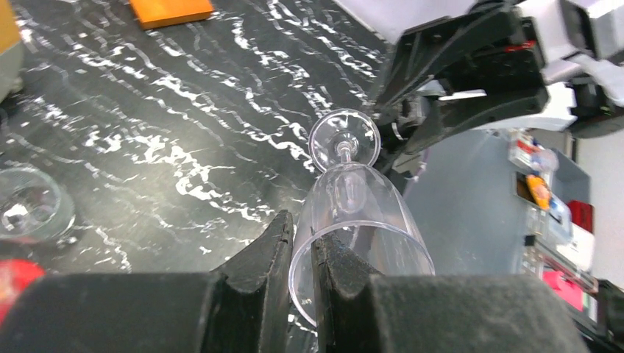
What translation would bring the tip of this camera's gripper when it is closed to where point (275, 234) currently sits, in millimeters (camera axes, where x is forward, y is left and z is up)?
(-39, 8, -1)

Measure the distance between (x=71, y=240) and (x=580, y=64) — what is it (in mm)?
565

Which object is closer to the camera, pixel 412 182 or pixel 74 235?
pixel 74 235

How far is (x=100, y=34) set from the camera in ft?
1.550

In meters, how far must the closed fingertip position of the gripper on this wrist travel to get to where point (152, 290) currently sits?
0.118

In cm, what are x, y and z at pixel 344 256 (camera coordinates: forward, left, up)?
(9.1, -1.1, -2.2)

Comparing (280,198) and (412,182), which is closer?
(280,198)

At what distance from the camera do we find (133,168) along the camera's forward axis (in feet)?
1.468

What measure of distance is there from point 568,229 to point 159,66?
123.1 centimetres

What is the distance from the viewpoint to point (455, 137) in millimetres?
768

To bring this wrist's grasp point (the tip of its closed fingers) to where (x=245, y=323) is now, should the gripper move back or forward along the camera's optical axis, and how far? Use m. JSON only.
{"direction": "back", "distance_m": 0.106}

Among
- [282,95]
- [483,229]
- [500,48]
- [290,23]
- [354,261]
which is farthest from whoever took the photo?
[483,229]

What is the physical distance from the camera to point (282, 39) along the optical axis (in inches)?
24.27

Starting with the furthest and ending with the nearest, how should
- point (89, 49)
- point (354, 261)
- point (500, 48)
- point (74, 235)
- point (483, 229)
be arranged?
1. point (483, 229)
2. point (89, 49)
3. point (74, 235)
4. point (500, 48)
5. point (354, 261)

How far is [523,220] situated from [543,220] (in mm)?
78

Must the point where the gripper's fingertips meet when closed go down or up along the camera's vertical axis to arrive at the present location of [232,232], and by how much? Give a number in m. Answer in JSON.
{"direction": "down", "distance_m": 0.063}

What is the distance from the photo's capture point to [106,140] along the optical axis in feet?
1.448

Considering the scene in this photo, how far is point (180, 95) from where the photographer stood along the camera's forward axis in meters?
0.503

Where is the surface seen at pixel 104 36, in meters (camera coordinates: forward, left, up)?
(0.475, 0.305, 0.217)

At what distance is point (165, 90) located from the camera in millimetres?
494

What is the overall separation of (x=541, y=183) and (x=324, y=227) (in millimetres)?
914

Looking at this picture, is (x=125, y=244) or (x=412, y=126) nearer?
(x=125, y=244)

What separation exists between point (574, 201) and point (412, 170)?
6.676ft

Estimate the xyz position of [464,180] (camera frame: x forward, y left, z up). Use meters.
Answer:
(0.744, -0.372, -0.002)

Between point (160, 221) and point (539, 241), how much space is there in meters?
0.852

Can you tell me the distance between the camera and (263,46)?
1.949 ft

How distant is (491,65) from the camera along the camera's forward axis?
0.275 metres
